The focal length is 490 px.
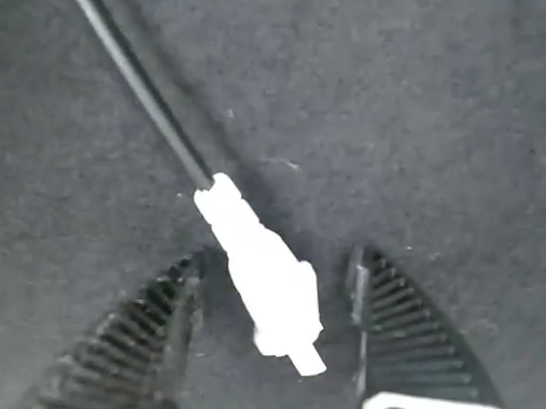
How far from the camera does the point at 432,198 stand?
116 mm

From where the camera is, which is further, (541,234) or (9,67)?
(541,234)

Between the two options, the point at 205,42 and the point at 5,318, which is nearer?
the point at 205,42

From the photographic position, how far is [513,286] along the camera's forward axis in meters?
0.128

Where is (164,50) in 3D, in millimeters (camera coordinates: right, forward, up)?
(-22, 99, 32)

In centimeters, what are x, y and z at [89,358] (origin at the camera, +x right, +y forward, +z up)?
(-3.3, 8.9, -2.8)

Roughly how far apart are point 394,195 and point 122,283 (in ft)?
0.232

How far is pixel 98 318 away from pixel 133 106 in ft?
0.192

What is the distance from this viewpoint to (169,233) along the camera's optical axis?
118 mm

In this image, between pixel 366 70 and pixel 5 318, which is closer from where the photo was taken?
pixel 366 70

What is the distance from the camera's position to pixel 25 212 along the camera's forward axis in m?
0.114

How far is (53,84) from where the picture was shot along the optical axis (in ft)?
0.333

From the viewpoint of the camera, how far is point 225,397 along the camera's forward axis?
14.1 centimetres

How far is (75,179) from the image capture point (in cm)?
11.1

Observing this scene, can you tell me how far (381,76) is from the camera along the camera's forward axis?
0.103 meters

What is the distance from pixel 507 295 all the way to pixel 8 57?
13.0cm

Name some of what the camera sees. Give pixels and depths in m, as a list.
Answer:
- small white two-prong plug (264,272): 0.112 m

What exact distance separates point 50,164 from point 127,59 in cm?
3.1
